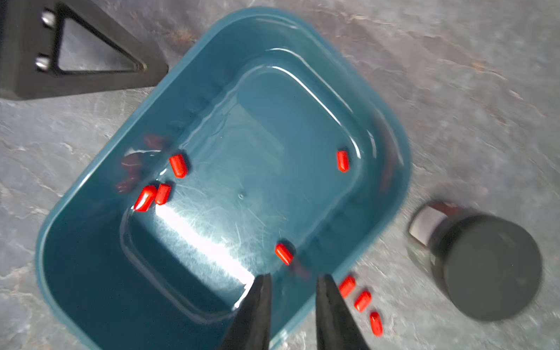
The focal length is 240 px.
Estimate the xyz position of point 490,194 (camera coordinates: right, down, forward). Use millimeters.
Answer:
(194, 17, 211)

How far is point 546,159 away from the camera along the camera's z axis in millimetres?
204

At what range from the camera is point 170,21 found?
20.6 cm

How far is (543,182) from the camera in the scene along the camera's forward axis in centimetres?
20.7

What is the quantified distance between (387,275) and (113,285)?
233mm

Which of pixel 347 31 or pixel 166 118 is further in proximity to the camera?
pixel 347 31

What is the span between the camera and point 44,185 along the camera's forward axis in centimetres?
23.0

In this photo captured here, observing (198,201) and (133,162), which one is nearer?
(133,162)

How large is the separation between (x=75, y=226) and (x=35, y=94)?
0.094m

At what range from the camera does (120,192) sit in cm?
20.2

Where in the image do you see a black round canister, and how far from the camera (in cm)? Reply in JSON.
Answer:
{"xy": [489, 265], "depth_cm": 15.9}

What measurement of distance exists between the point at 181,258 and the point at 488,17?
344mm

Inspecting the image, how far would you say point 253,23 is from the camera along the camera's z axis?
5.77 inches

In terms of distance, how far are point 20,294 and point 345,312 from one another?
32.0 cm

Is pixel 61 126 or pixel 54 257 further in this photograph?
pixel 61 126

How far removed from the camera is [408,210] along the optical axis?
216 millimetres

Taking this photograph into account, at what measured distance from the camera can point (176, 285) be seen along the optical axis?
22.9cm

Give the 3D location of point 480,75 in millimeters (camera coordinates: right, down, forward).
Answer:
(181, -83, 198)
